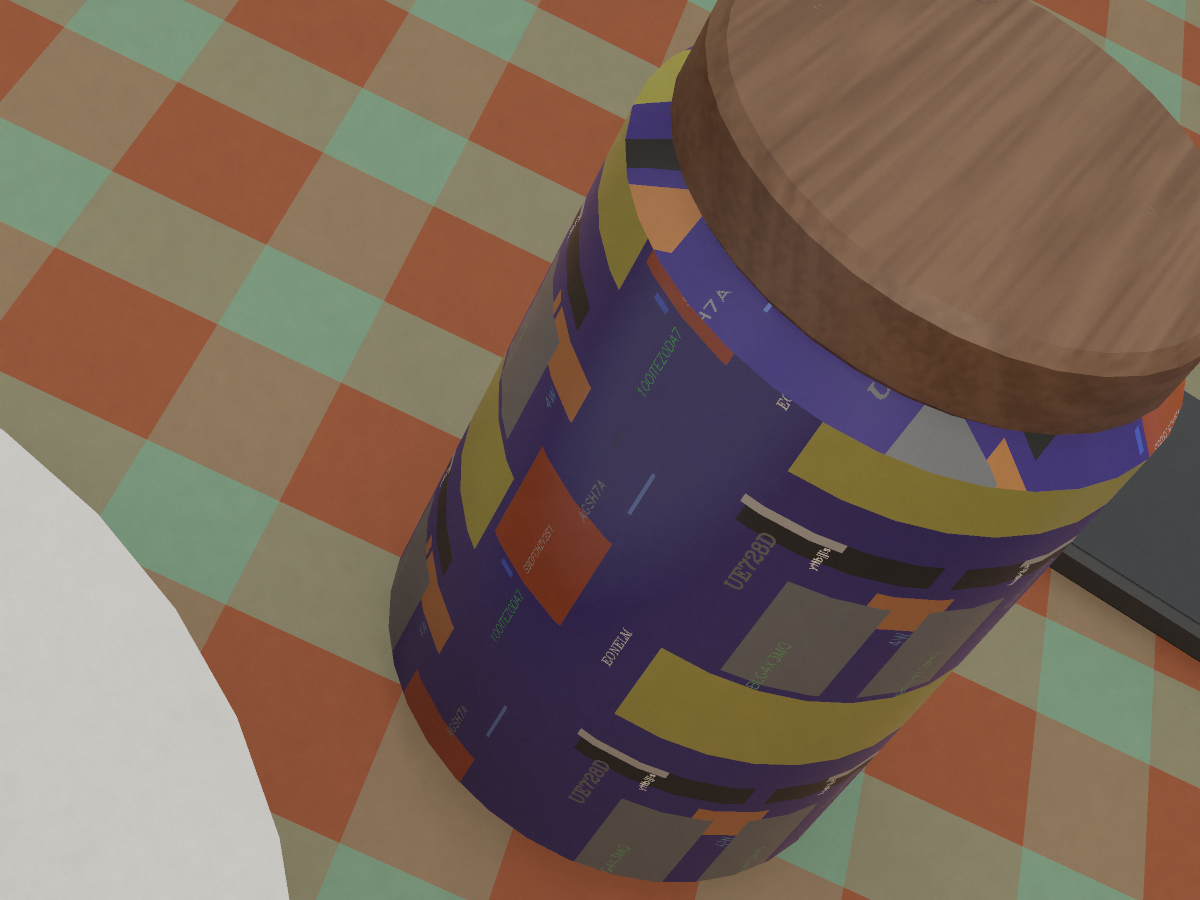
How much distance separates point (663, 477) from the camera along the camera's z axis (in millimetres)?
252

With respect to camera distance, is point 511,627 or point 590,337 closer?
point 590,337

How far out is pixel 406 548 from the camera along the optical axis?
327 millimetres

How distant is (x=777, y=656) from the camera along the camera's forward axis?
0.264 meters

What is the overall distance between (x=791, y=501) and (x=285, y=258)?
0.533 ft

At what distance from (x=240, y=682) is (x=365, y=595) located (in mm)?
30

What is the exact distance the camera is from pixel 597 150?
433 mm

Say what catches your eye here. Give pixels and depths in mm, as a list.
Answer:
- jar (796, 420): 235 mm

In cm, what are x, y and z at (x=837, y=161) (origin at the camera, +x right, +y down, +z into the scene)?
(2.8, -3.5, 23.3)

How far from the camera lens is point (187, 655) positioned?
281 millimetres

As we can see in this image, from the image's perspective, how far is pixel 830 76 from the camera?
0.245 m

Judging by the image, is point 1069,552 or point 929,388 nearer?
point 929,388

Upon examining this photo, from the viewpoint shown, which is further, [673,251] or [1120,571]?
[1120,571]

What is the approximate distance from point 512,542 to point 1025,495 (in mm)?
76

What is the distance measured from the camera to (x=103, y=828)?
0.883ft

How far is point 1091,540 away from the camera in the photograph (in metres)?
0.400

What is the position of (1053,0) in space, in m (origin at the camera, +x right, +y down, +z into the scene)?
(0.130, -0.129, 0.558)

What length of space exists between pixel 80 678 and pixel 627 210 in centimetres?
10.5
